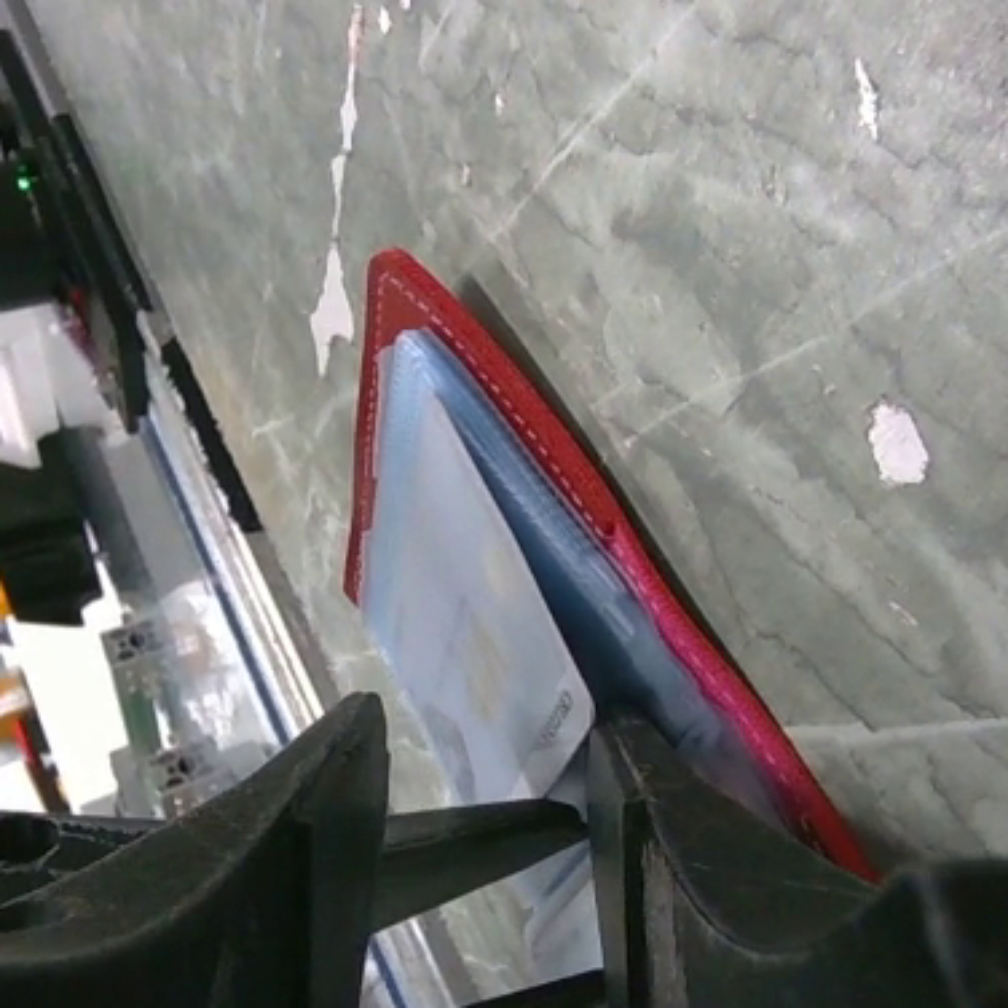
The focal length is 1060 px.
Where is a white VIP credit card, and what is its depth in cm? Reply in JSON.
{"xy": [451, 604], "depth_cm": 17.5}
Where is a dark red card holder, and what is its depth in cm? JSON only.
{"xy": [406, 296], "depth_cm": 15.6}
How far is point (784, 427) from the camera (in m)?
0.110
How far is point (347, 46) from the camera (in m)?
0.174
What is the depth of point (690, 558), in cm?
13.2
